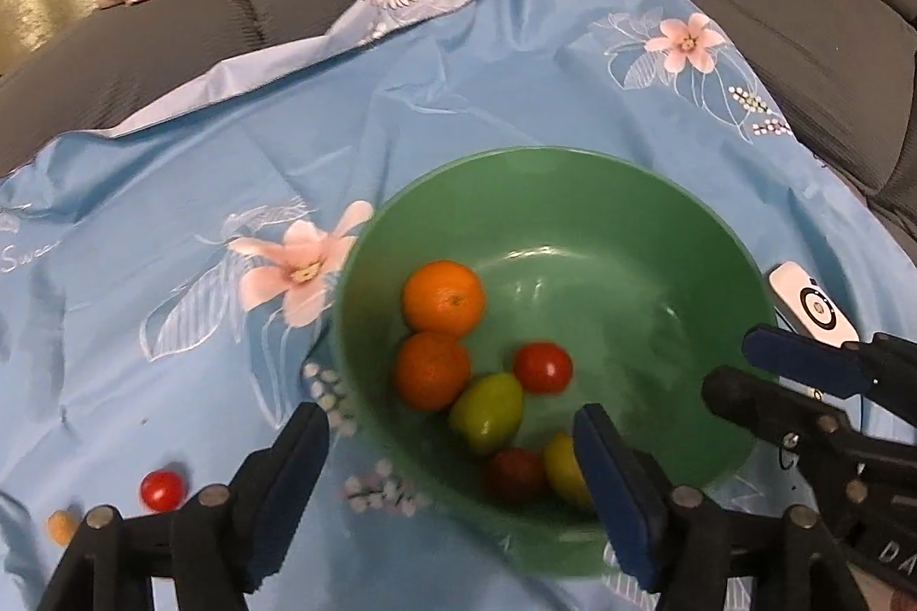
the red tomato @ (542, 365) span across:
31 mm
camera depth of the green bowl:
266 mm
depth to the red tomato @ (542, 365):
214 mm
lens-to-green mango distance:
195 mm
